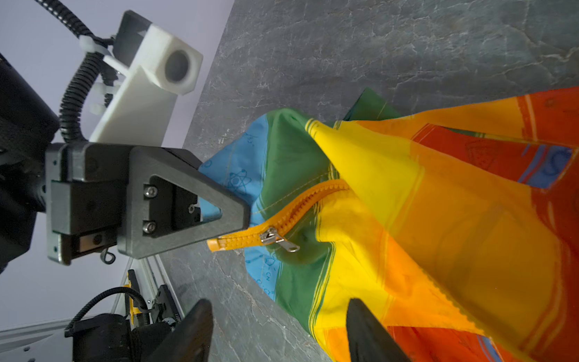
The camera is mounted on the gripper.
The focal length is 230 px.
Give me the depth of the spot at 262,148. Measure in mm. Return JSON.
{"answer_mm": 149}

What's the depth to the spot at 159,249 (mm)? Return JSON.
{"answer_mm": 141}

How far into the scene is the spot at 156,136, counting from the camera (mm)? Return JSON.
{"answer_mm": 170}

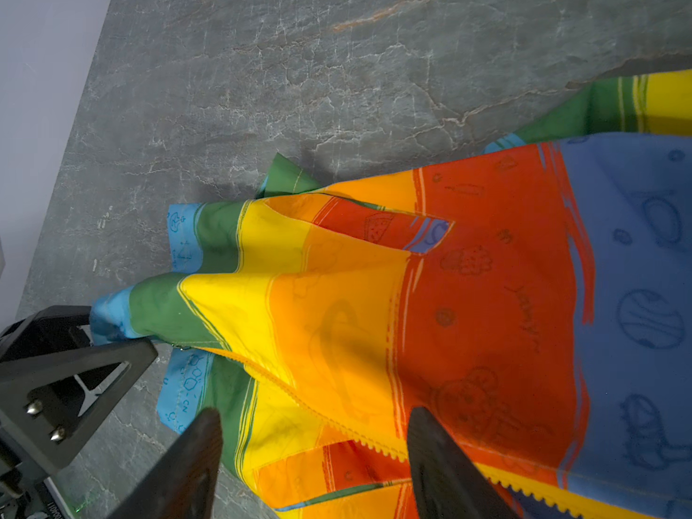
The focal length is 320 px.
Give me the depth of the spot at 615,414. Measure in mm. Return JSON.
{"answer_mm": 113}

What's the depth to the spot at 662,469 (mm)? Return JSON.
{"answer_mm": 109}

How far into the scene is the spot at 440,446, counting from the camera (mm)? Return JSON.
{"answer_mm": 79}

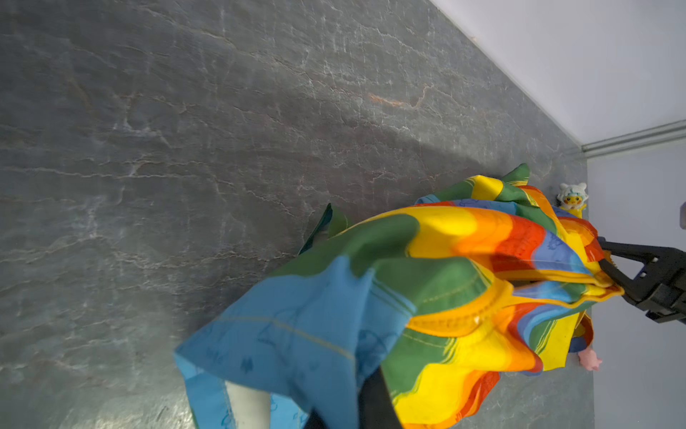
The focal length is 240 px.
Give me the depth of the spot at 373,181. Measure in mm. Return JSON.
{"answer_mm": 281}

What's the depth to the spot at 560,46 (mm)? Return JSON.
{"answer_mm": 435}

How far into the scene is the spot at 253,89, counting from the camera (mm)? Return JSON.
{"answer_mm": 222}

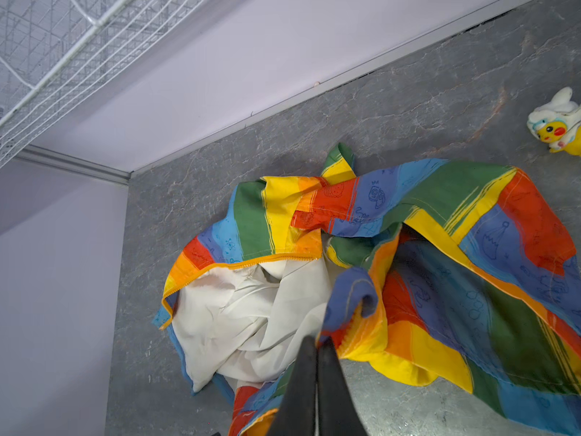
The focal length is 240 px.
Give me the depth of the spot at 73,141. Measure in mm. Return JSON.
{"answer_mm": 643}

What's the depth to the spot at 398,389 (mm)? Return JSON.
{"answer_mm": 304}

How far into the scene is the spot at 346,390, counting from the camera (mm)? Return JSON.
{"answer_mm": 67}

